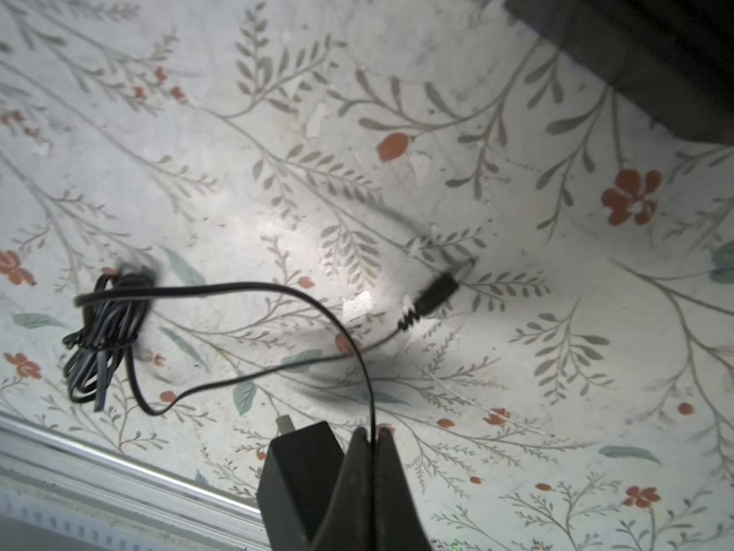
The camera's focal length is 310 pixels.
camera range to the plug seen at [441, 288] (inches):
4.8
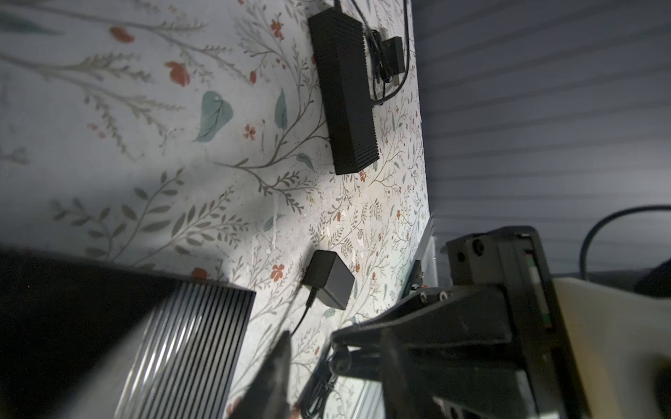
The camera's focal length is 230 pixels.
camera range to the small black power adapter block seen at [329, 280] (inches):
8.2
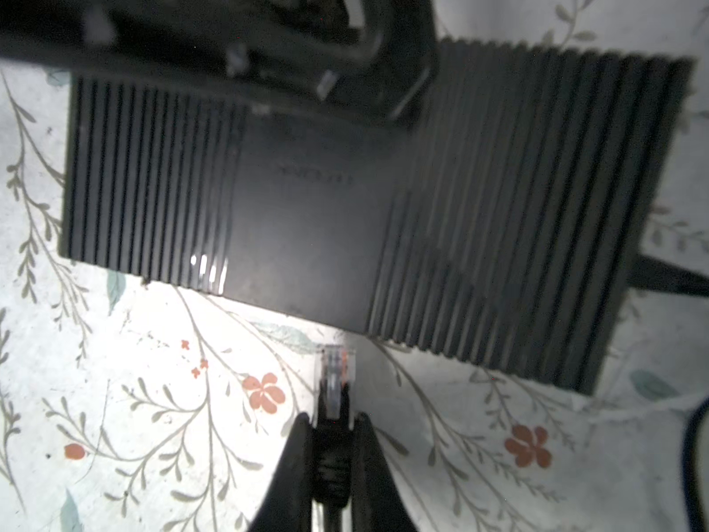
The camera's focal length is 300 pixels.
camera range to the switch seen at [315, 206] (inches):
3.0
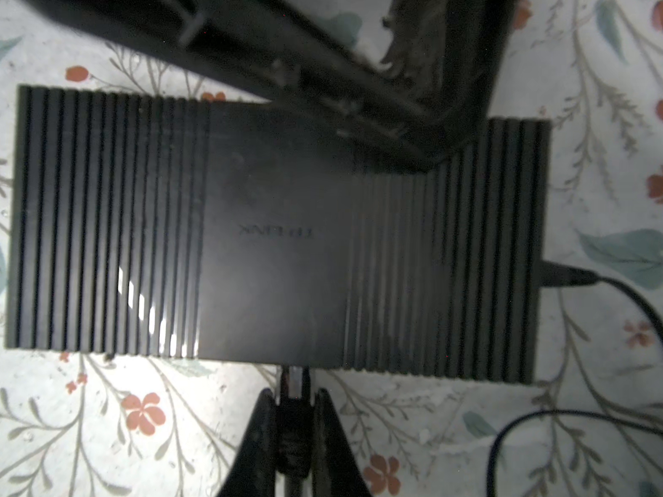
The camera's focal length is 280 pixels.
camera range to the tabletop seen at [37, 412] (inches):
3.5
